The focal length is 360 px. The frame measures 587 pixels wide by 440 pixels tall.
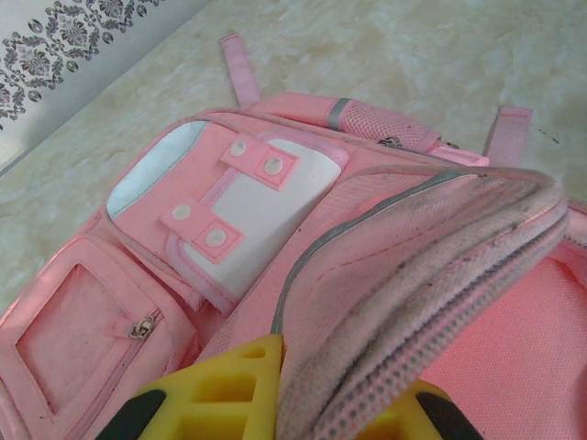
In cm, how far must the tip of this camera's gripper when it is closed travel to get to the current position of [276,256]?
11.2

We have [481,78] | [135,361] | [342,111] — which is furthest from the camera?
[481,78]

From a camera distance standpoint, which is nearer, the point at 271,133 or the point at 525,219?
the point at 525,219

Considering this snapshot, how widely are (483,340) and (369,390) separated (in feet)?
0.352

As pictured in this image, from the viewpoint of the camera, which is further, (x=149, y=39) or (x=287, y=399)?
(x=149, y=39)

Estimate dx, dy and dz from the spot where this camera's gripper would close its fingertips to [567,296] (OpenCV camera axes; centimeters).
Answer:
(10.7, -0.6, 4.4)

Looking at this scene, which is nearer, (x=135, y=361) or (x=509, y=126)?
(x=135, y=361)

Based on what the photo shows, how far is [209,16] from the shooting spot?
0.516m

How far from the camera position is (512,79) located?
1.153 ft

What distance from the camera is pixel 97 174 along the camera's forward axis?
42.3 cm

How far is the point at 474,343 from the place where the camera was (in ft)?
0.463

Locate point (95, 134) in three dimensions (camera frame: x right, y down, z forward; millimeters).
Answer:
(-243, -113, 455)

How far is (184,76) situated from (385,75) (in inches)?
10.01

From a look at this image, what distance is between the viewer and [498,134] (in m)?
0.328

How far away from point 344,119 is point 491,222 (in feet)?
0.801

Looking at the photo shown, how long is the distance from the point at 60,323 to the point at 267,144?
186 millimetres

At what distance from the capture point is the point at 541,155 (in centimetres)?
31.0

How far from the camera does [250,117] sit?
0.283m

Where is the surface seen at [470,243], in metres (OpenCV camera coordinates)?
(0.035, 0.004, 0.068)

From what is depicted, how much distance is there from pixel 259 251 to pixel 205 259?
3.4 cm

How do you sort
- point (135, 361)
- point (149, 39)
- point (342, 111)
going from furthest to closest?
point (149, 39)
point (342, 111)
point (135, 361)

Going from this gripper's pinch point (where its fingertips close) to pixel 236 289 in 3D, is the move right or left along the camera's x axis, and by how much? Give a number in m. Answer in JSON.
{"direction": "left", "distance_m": 0.030}

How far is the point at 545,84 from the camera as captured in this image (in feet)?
1.116

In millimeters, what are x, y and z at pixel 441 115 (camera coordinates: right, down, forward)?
(151, -105, 351)

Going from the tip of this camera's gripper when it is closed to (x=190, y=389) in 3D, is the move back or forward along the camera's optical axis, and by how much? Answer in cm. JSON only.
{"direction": "back", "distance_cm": 2.8}

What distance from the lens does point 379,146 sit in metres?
0.228
